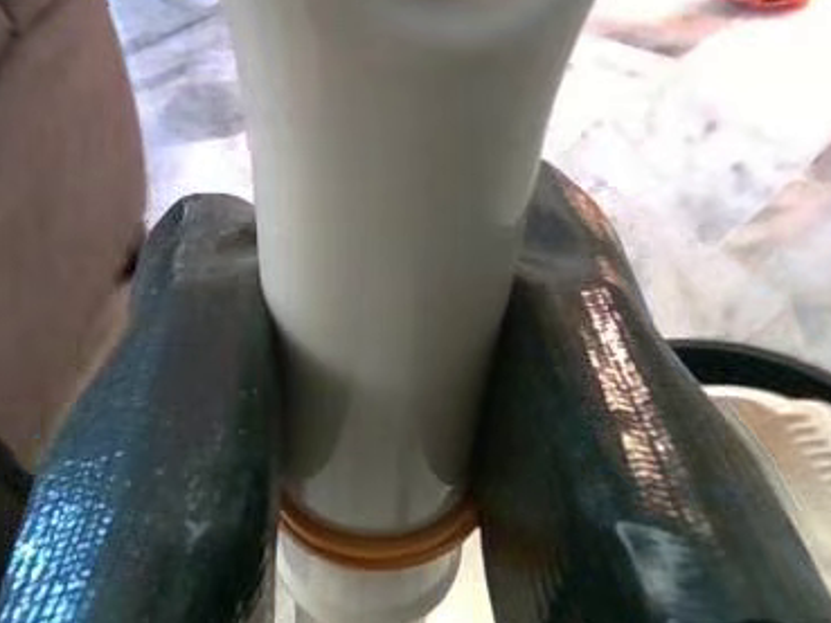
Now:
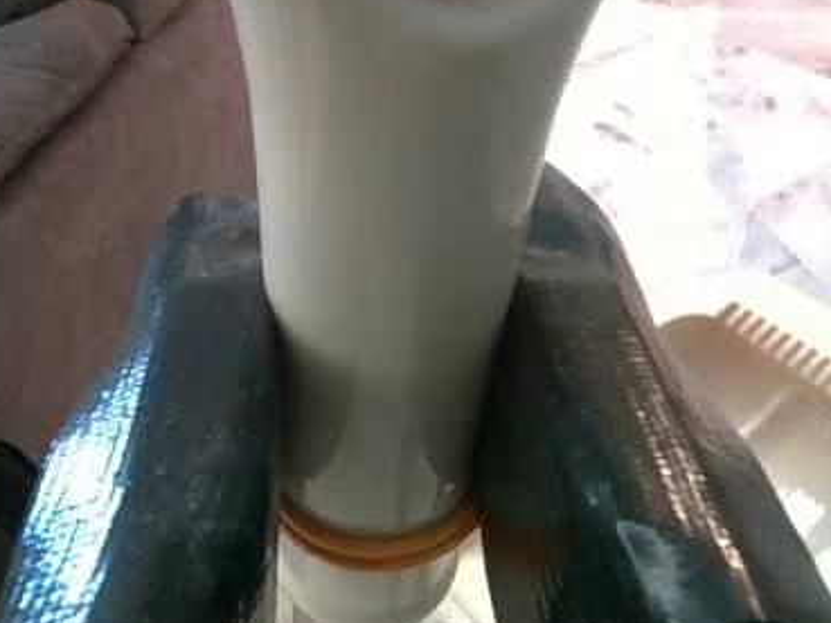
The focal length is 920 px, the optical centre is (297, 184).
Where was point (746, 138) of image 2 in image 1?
hidden
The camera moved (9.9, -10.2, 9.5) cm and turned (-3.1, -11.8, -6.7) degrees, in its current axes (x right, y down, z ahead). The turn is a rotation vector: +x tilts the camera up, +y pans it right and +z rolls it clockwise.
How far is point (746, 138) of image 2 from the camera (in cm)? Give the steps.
Match in image 1: hidden, so can't triangulate
Estimated depth ≈ 135.0 cm
